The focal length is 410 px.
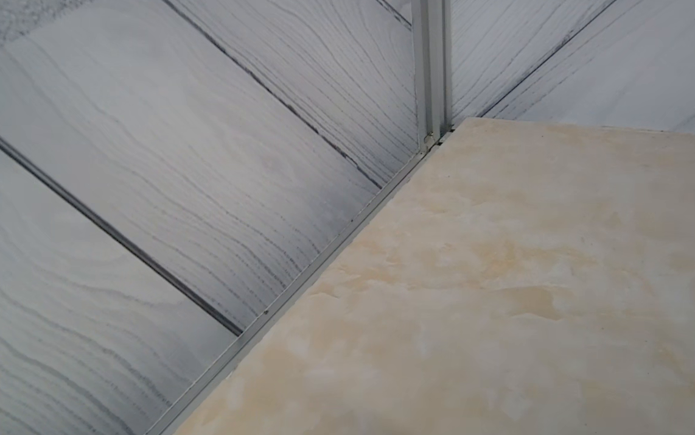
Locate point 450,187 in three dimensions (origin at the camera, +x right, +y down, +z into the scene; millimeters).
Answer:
(93, -22, 414)

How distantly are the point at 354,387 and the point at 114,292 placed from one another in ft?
0.561

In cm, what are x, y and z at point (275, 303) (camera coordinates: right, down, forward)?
(-6.1, 6.9, 33.4)

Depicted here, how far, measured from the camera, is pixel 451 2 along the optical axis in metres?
0.443

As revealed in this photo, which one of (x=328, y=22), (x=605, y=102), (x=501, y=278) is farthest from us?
(x=605, y=102)

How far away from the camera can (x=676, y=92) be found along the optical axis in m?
0.394

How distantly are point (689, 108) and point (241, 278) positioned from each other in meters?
0.383

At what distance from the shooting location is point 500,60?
0.451m

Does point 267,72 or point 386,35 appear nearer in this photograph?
point 267,72

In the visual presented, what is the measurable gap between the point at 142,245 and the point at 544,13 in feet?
1.268

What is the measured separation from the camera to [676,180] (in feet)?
1.216

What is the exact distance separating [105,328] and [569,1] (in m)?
0.441

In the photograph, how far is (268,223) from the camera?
1.171ft

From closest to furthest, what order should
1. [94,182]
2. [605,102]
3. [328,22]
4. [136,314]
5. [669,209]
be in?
1. [94,182]
2. [136,314]
3. [669,209]
4. [328,22]
5. [605,102]

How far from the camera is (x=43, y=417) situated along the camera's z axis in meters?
0.213

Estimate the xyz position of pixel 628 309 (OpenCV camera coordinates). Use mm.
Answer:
(168, 55, 278)

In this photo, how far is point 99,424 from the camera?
9.18 inches

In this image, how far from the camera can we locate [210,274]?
31.2 centimetres

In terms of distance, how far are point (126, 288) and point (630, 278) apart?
0.334 metres

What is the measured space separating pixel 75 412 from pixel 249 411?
0.371 feet

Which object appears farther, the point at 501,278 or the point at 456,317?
the point at 501,278

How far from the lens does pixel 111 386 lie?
0.796 ft
